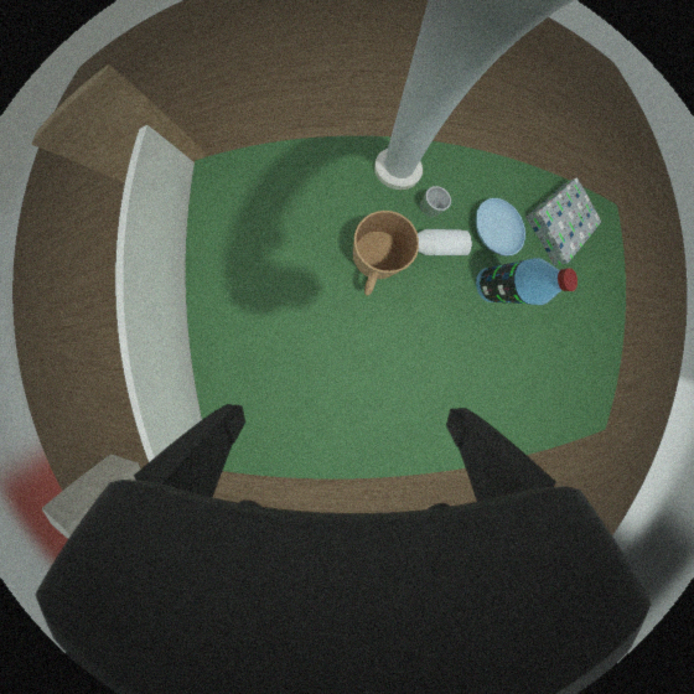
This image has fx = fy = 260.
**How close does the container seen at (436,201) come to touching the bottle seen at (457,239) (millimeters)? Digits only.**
30

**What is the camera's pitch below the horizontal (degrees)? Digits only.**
80

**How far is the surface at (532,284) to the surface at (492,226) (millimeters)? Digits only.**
206

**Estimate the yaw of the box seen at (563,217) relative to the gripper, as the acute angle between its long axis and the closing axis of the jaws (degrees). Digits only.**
40

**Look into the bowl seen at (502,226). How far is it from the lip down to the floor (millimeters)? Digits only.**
24

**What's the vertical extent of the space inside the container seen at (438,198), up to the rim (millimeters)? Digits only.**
42

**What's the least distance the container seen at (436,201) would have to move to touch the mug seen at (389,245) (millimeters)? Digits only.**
74

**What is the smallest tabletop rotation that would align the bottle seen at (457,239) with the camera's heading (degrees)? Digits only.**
84

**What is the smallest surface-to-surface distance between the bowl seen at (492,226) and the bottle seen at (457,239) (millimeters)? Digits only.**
28

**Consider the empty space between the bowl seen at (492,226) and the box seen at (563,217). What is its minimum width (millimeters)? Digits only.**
41

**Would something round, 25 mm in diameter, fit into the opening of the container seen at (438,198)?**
Yes

